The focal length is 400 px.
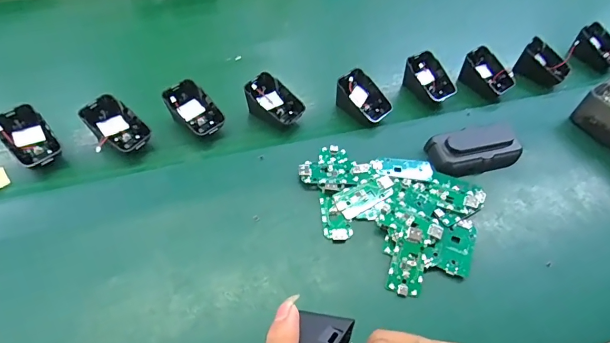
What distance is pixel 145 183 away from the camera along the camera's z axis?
1.429 ft

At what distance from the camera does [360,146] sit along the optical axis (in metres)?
0.49

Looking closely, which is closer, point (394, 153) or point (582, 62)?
point (394, 153)

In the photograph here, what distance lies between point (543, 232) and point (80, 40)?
747mm

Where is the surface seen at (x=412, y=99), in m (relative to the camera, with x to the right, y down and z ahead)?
(0.144, -0.094, 0.545)

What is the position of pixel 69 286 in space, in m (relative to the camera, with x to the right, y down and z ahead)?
(-0.206, 0.102, 0.351)

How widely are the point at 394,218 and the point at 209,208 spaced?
189 mm

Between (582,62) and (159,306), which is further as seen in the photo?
(582,62)

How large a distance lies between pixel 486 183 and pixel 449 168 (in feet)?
0.15

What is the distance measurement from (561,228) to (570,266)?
4.3cm

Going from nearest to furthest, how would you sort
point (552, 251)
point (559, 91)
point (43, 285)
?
point (43, 285), point (552, 251), point (559, 91)

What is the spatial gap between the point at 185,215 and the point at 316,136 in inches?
7.04

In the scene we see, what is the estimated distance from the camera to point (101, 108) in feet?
1.49

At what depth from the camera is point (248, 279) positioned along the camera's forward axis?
1.205ft

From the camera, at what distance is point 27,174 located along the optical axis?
43.6cm

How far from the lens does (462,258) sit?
385 mm

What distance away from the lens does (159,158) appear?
0.47 m

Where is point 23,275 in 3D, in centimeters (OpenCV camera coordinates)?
(-24.3, 9.1, 34.6)

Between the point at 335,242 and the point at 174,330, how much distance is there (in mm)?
166

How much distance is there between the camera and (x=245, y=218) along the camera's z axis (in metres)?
0.41

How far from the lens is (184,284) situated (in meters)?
0.36

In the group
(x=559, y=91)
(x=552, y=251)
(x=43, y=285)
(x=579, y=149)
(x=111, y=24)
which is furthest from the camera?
(x=111, y=24)

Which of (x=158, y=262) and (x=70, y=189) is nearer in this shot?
(x=158, y=262)
